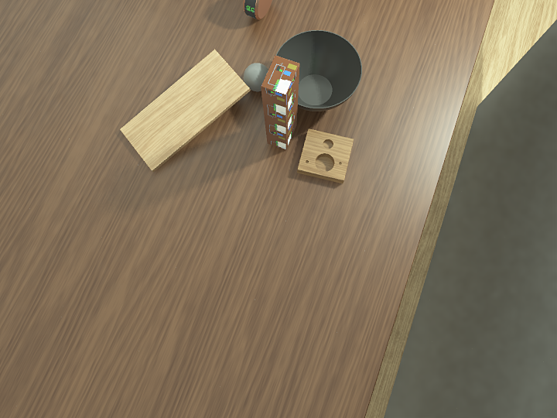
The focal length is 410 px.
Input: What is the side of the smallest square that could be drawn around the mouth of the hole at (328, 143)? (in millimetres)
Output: 21
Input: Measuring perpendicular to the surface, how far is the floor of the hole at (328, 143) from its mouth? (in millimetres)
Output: 9
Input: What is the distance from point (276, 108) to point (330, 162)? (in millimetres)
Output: 196
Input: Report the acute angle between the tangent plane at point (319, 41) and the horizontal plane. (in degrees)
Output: 66
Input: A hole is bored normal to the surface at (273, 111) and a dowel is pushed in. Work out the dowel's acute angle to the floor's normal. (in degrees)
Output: 90
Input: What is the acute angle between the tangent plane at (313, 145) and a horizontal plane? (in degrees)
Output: 0
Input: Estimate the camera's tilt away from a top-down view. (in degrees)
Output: 15
